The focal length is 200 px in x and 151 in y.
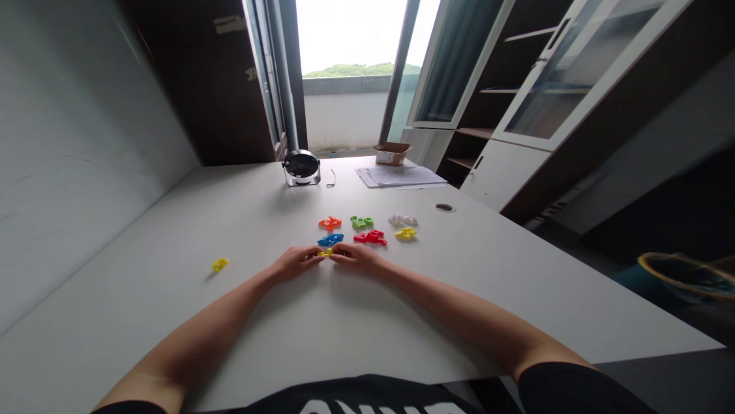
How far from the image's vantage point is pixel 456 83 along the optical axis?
187.6 centimetres

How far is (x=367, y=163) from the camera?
1131 millimetres

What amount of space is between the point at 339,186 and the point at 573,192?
169.7 centimetres

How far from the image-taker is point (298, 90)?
1670 mm

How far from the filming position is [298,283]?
1.287 ft

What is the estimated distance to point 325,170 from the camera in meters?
1.01

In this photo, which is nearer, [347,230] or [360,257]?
[360,257]

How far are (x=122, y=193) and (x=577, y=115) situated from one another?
2092 mm

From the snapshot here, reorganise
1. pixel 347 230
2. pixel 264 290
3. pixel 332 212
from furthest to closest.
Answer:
pixel 332 212
pixel 347 230
pixel 264 290

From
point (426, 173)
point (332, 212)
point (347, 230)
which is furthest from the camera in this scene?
point (426, 173)

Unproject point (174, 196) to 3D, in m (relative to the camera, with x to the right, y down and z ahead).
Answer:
(-0.769, -0.059, 0.654)

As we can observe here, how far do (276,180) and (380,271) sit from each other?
2.299 ft

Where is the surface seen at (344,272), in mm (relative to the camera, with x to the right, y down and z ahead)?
(-53, 193, 450)

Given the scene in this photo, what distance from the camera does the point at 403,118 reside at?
2.17 m

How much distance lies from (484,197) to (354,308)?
1816mm

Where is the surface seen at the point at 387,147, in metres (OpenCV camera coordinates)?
(0.086, -0.404, 1.126)

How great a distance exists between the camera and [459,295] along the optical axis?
37.1 centimetres

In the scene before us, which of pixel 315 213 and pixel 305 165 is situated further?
pixel 305 165

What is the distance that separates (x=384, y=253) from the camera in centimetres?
54.4

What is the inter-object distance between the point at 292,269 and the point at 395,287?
0.21m

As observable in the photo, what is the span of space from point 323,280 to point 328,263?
0.06 m

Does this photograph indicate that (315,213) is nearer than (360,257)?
No

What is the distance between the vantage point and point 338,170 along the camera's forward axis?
1013 millimetres
